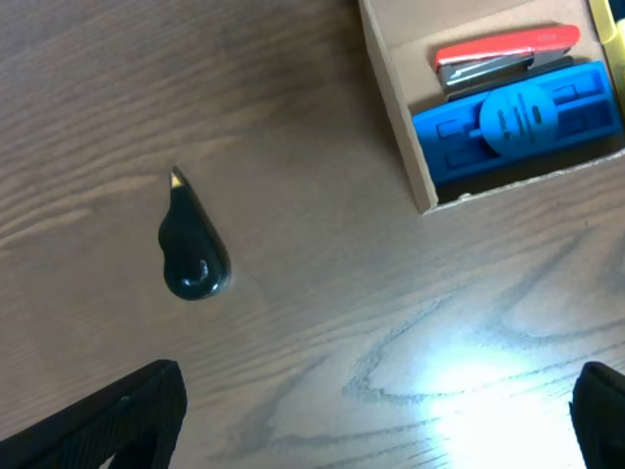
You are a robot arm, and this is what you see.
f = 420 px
Input: Would the blue case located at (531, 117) remain out ahead of the end effector after it moves 100 millimetres forward?
Output: yep
Input: In the hand cam, gripper up or down to aim squarely at the red stapler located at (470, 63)?
Output: up
Input: Still short of the red stapler after the jaws advance 570 millimetres straight ahead?
Output: nope
